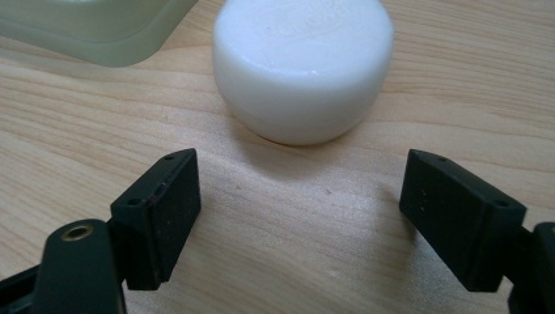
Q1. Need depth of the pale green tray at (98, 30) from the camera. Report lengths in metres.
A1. Roughly 0.120 m.

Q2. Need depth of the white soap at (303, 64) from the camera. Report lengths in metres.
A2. Roughly 0.088 m.

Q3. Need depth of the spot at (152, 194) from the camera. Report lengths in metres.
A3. Roughly 0.064 m.

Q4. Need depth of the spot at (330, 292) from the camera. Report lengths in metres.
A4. Roughly 0.093 m.

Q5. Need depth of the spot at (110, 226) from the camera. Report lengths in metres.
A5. Roughly 0.063 m.

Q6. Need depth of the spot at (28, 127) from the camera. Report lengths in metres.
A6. Roughly 0.121 m.

